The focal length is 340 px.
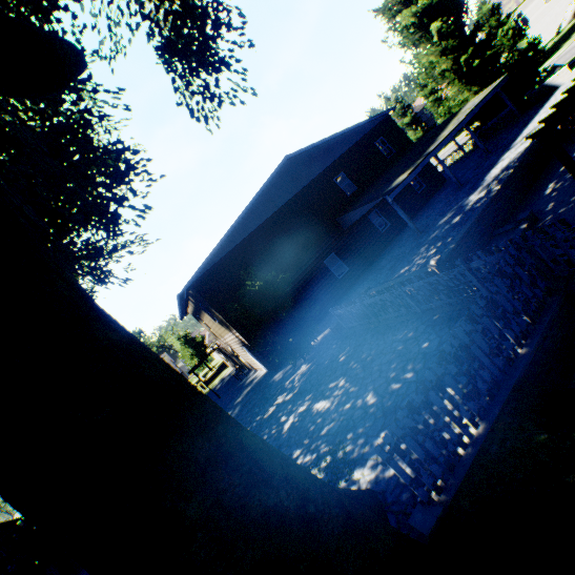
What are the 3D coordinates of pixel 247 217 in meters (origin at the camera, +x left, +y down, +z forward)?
(2.43, -4.34, 21.00)

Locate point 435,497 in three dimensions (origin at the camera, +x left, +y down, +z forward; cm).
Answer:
(-216, 305, 475)

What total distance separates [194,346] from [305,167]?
94.3 ft

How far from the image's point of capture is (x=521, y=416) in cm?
479

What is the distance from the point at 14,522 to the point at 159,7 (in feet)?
240

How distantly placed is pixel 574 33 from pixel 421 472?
53876mm

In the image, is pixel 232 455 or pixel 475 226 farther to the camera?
pixel 475 226

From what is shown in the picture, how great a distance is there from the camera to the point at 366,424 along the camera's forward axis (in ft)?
25.7

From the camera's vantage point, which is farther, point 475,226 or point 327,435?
point 475,226

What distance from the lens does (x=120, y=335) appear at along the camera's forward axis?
3.31 metres

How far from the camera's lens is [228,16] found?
1359 cm

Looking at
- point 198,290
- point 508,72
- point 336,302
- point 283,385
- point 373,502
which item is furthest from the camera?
point 508,72

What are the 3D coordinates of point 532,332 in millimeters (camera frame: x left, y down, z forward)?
(-4416, 818, 5867)

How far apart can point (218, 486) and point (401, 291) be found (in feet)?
27.9

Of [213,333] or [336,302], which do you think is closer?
[336,302]

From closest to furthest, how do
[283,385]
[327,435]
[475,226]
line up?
[327,435] → [475,226] → [283,385]

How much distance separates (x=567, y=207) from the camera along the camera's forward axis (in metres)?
10.7

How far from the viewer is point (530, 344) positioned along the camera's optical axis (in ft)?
18.8

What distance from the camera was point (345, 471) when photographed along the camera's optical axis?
7031mm

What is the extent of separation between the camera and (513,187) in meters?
13.8

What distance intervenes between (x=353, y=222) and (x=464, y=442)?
17.9 m

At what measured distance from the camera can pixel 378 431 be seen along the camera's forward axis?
7.21 meters

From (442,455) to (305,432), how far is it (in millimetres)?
5780
